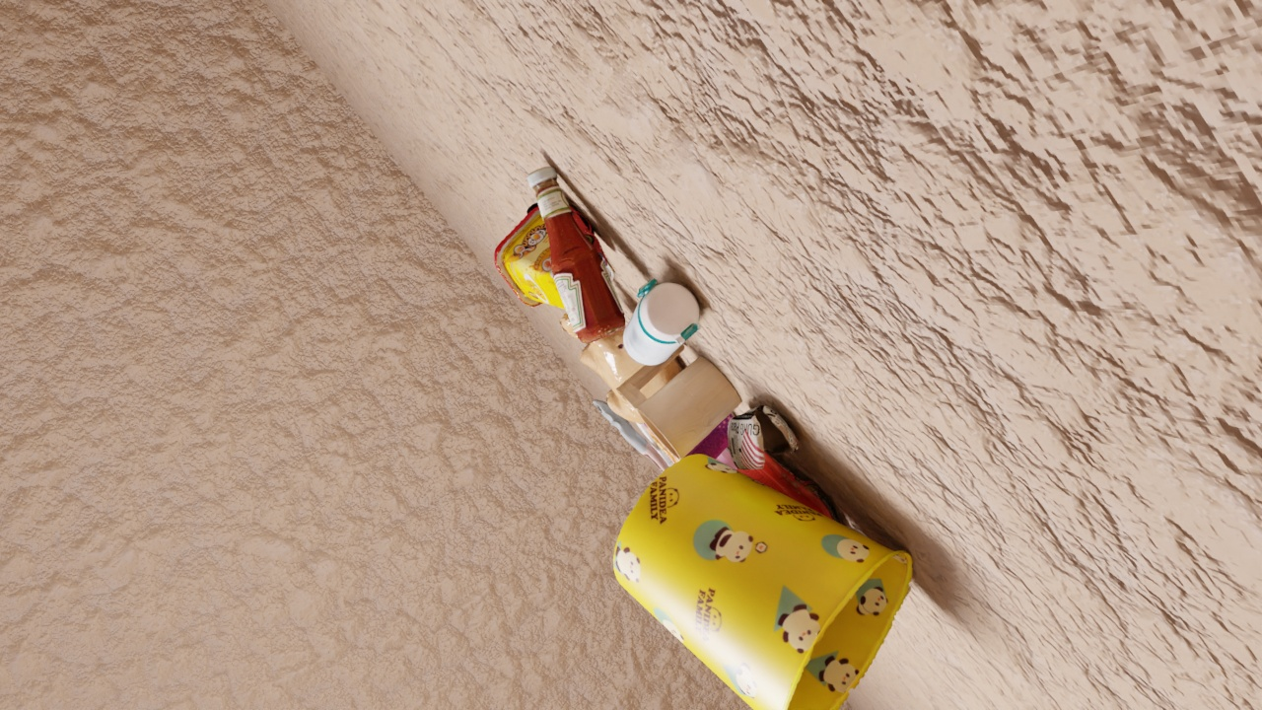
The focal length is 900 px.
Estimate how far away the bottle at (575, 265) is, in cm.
103.9
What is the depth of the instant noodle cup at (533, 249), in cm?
119.9
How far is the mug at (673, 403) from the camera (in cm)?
111.6
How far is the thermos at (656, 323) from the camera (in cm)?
99.9
